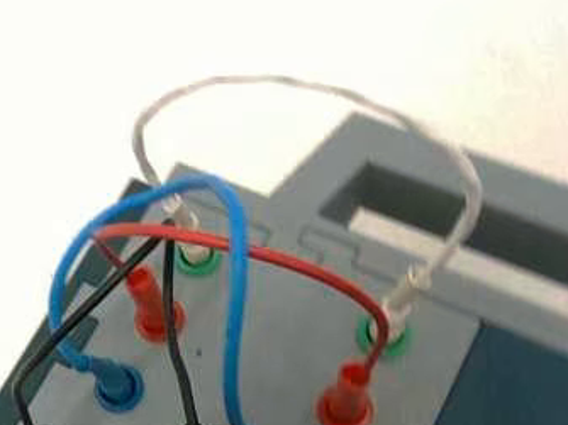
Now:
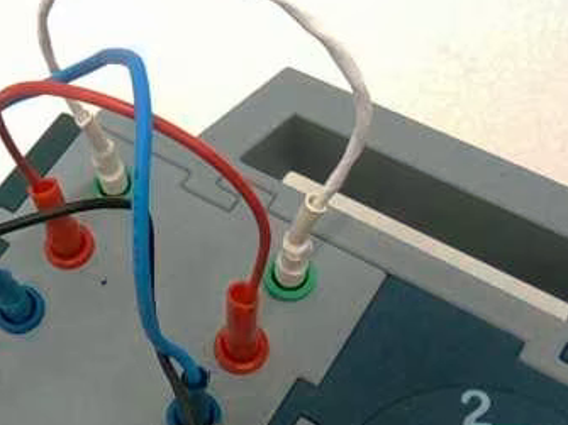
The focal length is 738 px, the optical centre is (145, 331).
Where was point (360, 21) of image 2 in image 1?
[400, 29]
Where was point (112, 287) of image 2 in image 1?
[206, 357]
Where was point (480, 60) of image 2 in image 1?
[528, 59]
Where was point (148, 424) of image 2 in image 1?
out of view
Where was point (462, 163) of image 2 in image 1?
[544, 199]
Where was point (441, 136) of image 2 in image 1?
[520, 172]
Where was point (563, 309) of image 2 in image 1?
out of view
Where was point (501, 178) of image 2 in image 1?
out of view
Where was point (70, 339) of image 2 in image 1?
[173, 413]
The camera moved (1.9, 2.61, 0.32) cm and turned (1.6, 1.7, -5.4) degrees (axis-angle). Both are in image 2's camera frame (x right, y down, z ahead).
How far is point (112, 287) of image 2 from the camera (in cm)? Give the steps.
In image 1: (206, 357)
Lens distortion: small
Without the rotation = (206, 357) rotated by (-1.6, -1.7, 5.4) degrees = (180, 382)
Shift in y = 382 - 287 = 95 px
Pixels from centre = 382 - 331 = 51 px
Depth = (focal length * move down - pixels from centre * move ahead) / shift = (738 * 2.61 - 51 * 0.32) / 95 = (1926.18 - 16.32) / 95 = 1909.86 / 95 = 20.1 cm
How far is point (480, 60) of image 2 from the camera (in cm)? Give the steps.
In image 1: (528, 59)
Lens distortion: small
Without the rotation = (528, 59) rotated by (-1.6, -1.7, 5.4) degrees = (520, 121)
Shift in y = 121 - 60 = 61 px
Pixels from centre = 121 - 331 = -210 px
Depth = (focal length * move down - pixels from centre * move ahead) / shift = (738 * 2.61 - (-210) * 0.32) / 61 = (1926.18 - (-67.2)) / 61 = 1993.38 / 61 = 32.7 cm
